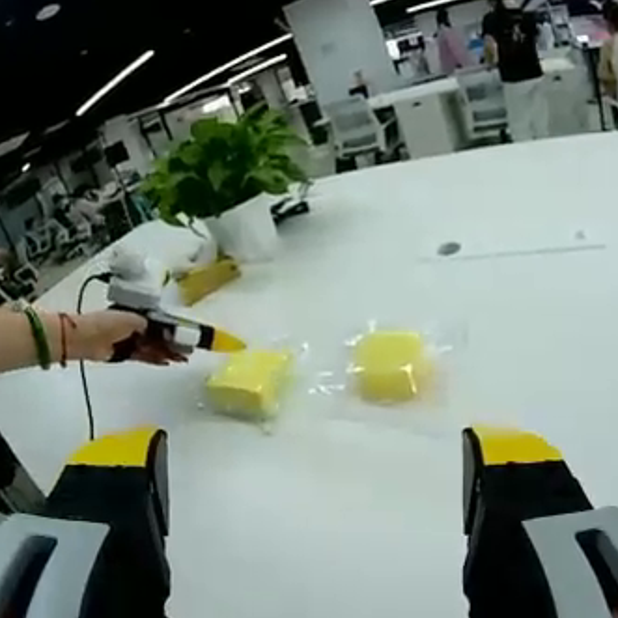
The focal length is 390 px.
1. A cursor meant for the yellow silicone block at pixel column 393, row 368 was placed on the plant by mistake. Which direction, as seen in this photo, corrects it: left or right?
right
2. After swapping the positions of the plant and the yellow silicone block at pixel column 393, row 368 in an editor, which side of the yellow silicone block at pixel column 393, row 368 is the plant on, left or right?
right
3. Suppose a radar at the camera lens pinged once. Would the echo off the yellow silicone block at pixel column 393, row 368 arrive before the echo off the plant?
yes
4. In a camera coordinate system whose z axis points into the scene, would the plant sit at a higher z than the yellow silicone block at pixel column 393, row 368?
yes
